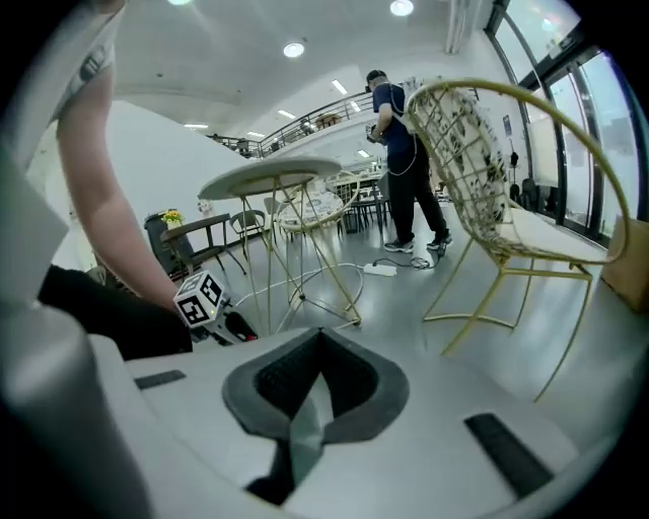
Question: Distance of point (187, 309) from the lens?
A. 21.5 centimeters
B. 10.1 centimeters
C. 14.8 centimeters
D. 6.9 centimeters
Answer: A

Question: Tell me the distance from the viewpoint to point (205, 207).
A. 73.0 centimeters
B. 118.2 centimeters
Answer: B

Question: Is point (403, 275) nearer than 50 centimeters to the camera or not?
A. Yes
B. No
Answer: B

